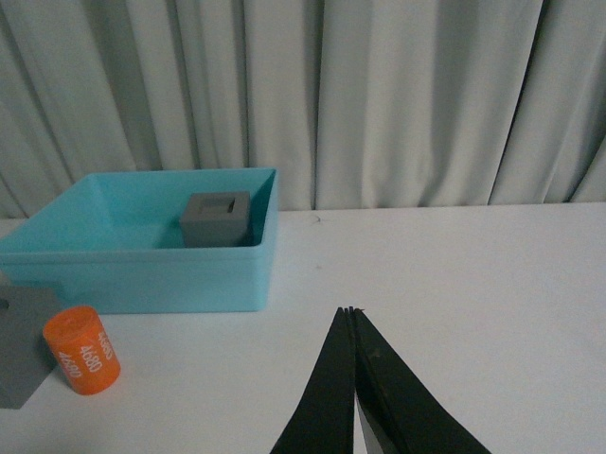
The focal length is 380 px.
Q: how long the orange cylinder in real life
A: I'd guess 0.090 metres.
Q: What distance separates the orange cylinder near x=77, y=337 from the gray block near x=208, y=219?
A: Close to 0.218 metres.
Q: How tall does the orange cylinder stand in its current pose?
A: I'd say 0.083 metres.
